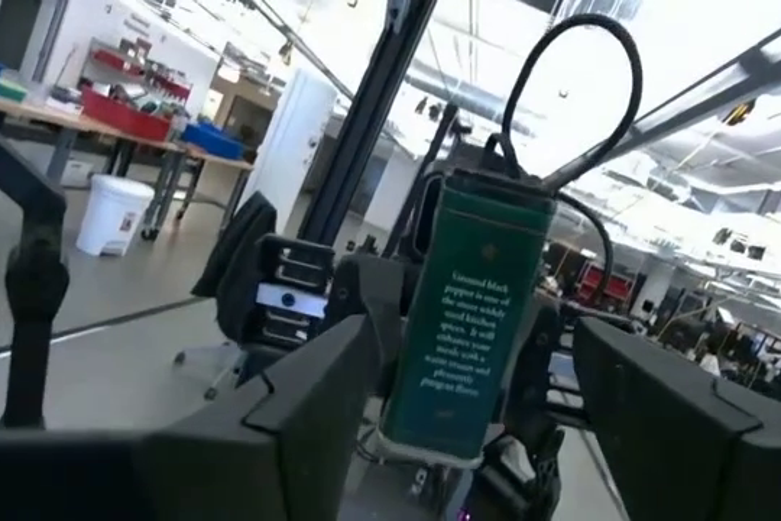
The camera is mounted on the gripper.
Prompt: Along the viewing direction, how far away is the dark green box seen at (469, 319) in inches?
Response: Around 5.2 inches.

